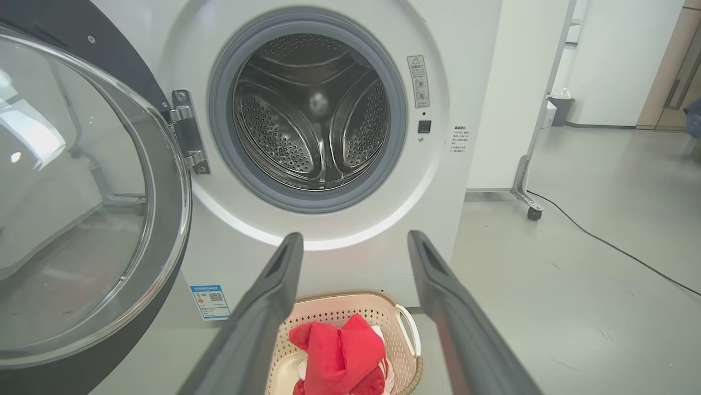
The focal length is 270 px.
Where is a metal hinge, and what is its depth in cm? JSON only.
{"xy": [183, 121], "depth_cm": 42.7}
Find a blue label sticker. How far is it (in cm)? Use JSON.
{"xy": [208, 294], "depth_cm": 58.3}
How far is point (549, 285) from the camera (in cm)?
79.0
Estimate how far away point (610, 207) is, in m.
1.19
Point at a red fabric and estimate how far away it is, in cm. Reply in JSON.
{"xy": [344, 350], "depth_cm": 44.8}
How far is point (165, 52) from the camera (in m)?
0.36
